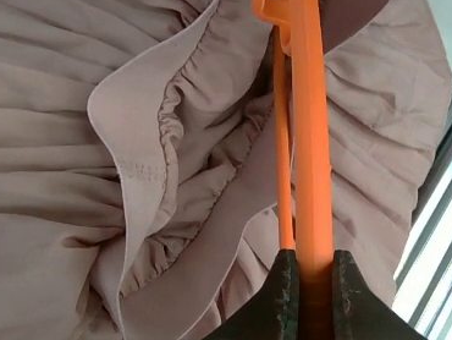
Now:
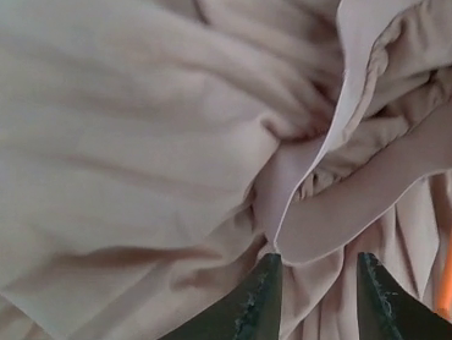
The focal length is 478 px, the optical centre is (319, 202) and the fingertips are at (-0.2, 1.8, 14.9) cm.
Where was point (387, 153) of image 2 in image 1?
[223, 200]
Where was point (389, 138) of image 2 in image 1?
[220, 187]
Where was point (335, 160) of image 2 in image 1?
[178, 226]
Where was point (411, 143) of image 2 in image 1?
[240, 184]
